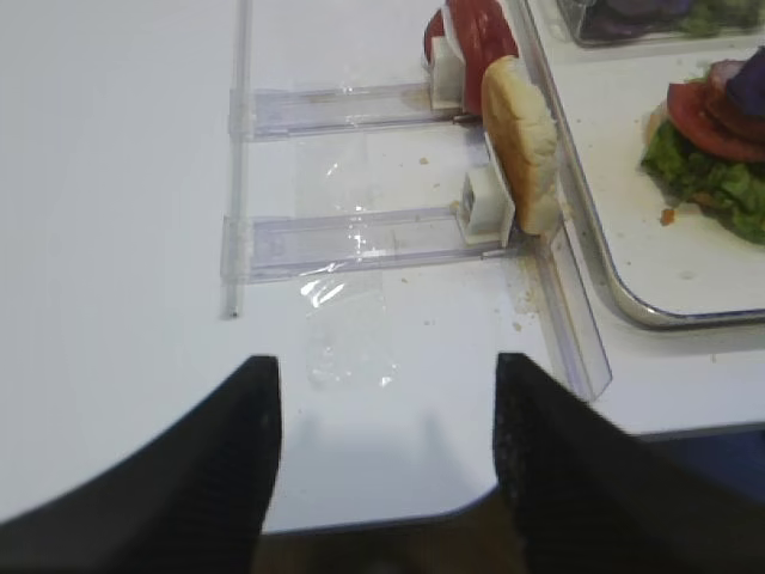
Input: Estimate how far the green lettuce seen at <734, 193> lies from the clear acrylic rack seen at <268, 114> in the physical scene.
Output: Roughly 10.9 in.
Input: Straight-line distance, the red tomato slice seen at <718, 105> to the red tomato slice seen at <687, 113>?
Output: Roughly 0.6 in.
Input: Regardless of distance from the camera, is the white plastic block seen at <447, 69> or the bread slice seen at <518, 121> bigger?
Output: The bread slice.
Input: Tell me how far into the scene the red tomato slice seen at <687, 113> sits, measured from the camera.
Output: Roughly 12.8 in.
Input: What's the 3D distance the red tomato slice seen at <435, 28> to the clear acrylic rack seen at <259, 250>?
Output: Roughly 7.0 in.
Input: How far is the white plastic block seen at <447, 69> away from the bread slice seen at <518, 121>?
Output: Roughly 4.1 in.
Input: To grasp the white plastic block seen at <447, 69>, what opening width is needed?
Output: Roughly 0.8 in.
